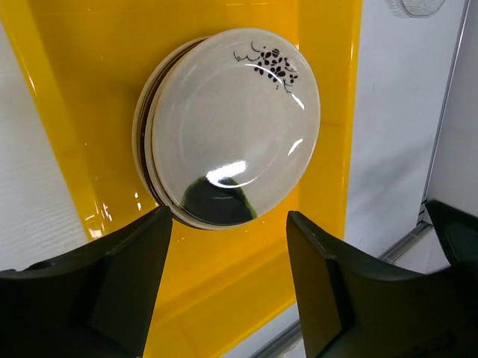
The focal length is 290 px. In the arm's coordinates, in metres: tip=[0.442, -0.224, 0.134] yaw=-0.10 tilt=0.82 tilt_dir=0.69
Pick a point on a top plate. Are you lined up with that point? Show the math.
Top plate: pixel (236, 122)
Spot straight below the gripper: (169, 178)
Gap right in the picture ≈ 0.063 m
Gap up in the picture ≈ 0.032 m
Picture right, in the arm's axes = (cos(yaw), sin(yaw)) = (cos(-0.10), sin(-0.10)) = (0.995, -0.100)
Picture up, in the arm's axes = (-sin(yaw), cos(yaw)) = (0.100, 0.995)
Move = gap right × picture right + gap up × picture up = 0.063 × (0.995, -0.100) + 0.032 × (0.100, 0.995) = (0.066, 0.026) m
New position = tip + move = (0.442, -0.224) + (0.066, 0.026) = (0.508, -0.198) m
Length of the move = √(0.066² + 0.026²) = 0.071 m
Lined up (within 0.02 m)? 0.071 ≥ 0.02, so no
